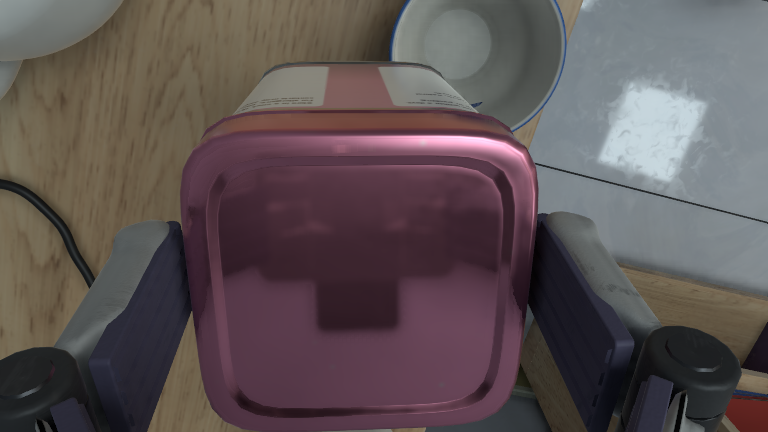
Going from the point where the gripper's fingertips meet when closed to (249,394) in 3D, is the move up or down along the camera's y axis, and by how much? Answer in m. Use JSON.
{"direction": "down", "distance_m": 0.029}

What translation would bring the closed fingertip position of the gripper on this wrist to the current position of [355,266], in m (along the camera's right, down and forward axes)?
(-0.001, -0.002, -0.008)

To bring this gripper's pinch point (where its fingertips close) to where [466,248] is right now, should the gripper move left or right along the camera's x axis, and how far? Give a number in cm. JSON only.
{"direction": "right", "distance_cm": 2.3}

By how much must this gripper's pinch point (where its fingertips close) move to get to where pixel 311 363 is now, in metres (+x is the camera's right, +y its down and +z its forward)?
(-0.012, 0.021, 0.001)

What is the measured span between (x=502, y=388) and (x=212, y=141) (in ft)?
0.292

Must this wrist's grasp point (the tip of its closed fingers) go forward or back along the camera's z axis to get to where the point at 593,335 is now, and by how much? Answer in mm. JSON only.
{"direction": "back", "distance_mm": 29}

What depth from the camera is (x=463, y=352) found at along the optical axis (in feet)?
0.455

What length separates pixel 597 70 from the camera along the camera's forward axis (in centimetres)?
117.7

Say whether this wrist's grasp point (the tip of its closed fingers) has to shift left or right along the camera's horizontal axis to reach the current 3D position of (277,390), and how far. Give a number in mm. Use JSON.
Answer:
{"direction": "left", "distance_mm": 20}

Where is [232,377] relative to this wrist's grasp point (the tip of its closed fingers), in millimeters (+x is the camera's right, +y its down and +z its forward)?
(-31, 25, 1)

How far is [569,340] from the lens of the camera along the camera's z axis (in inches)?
4.68

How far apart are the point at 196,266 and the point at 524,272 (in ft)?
0.236

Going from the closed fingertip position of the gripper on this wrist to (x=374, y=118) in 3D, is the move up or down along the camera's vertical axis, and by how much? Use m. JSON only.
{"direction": "up", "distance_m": 0.034}

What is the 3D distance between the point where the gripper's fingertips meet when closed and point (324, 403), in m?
0.034

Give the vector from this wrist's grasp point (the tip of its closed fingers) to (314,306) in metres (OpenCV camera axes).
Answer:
(-0.011, 0.007, -0.005)

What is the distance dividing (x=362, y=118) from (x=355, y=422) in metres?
0.074

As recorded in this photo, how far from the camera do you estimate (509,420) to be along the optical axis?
1211 millimetres

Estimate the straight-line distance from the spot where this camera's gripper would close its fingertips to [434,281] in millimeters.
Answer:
17

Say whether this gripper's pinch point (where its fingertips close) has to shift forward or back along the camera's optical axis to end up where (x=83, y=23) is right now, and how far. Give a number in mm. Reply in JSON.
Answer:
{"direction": "forward", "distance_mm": 121}

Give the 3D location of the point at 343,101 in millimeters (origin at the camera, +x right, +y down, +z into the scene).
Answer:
(-10, -30, 151)
